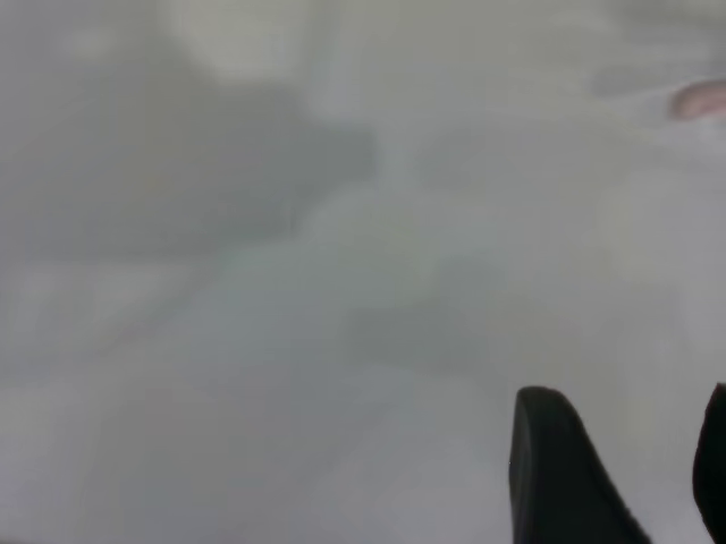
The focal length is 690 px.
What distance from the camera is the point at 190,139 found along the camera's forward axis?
0.260 meters

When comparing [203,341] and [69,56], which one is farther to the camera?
[203,341]

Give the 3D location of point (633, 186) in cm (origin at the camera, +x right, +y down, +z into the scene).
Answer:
(12.5, -4.5, 33.3)

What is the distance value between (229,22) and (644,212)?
0.698 ft

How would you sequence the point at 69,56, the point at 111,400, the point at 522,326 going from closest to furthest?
the point at 69,56 → the point at 111,400 → the point at 522,326

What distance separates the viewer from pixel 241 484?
1.029 ft

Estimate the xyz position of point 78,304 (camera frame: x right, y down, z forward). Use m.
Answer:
(-0.110, 0.009, 0.264)

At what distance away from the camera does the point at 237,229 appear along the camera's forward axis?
27.6cm

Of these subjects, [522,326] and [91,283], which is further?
[522,326]

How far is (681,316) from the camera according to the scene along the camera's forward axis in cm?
37.1

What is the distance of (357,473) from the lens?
0.334m

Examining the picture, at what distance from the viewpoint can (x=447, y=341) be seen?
12.87 inches

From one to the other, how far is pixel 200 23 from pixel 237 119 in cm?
3.5

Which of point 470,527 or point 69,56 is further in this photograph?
point 470,527

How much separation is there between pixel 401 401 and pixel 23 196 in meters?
0.182

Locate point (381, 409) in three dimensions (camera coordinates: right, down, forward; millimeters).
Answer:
(5, 61, 327)

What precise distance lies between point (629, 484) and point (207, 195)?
292 mm

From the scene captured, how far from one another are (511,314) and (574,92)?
4.14 inches

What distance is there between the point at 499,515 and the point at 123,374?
0.213 meters

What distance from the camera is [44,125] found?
9.54 inches

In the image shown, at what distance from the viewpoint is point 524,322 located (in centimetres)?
33.8

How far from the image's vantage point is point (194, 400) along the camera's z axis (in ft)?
0.961

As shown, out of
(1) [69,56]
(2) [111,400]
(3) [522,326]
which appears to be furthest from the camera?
(3) [522,326]
